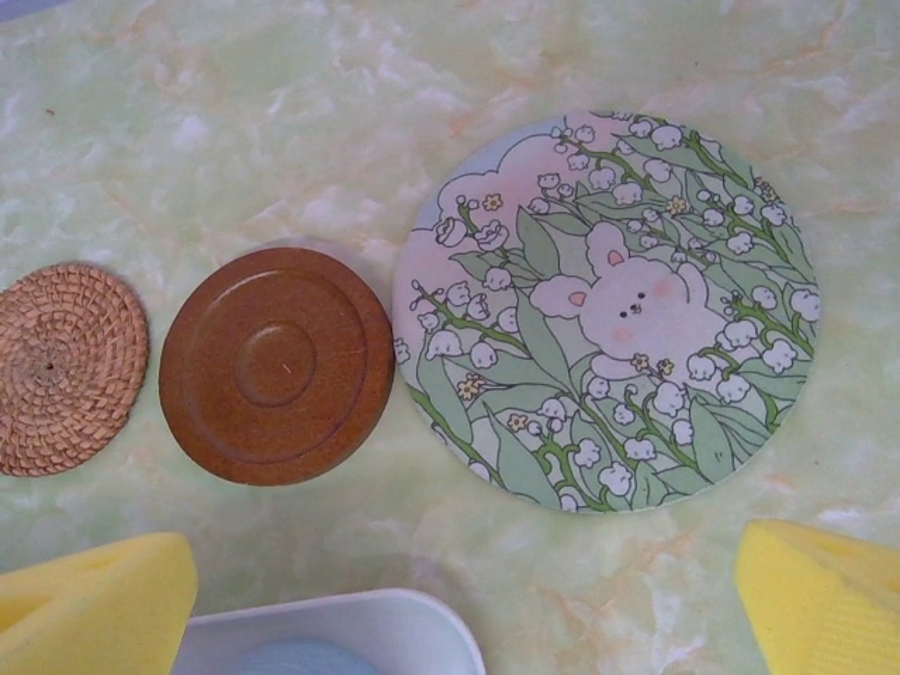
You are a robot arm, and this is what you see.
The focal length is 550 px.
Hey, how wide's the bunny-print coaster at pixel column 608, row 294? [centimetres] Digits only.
17.7

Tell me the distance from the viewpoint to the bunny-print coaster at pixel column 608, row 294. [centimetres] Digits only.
23.6

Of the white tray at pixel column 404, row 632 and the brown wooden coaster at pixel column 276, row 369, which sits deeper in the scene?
brown wooden coaster

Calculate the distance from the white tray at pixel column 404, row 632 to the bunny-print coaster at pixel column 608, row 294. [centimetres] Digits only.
16.0

